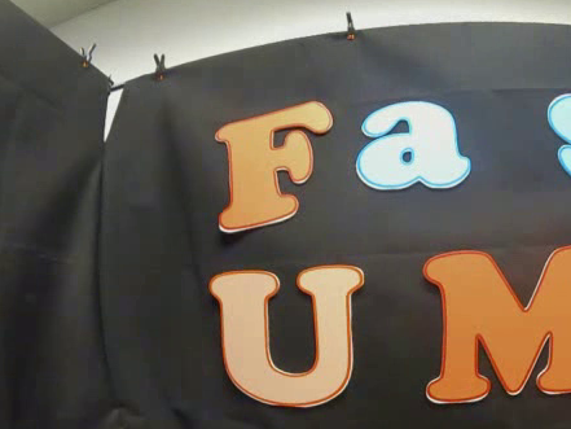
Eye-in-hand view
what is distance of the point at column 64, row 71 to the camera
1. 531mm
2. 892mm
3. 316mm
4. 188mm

2. 892mm

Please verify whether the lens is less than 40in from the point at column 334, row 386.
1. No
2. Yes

2. Yes

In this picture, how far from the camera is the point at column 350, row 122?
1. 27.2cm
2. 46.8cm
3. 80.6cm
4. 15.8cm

3. 80.6cm

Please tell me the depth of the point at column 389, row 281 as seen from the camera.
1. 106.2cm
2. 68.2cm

2. 68.2cm

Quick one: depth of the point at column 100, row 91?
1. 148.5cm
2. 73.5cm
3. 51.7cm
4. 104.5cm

4. 104.5cm

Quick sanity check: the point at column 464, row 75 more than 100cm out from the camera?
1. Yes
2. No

2. No

